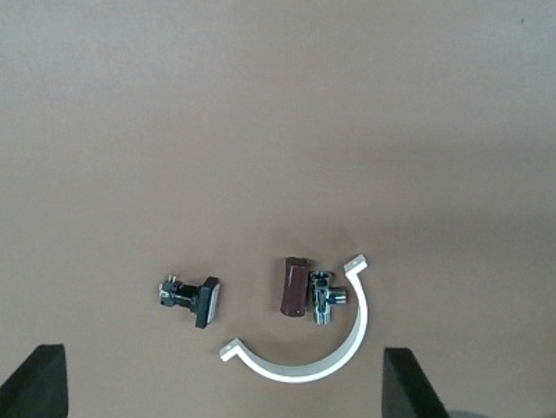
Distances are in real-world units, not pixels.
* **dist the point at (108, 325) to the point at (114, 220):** 128 mm
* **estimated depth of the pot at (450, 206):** not visible
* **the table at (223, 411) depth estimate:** 661 mm
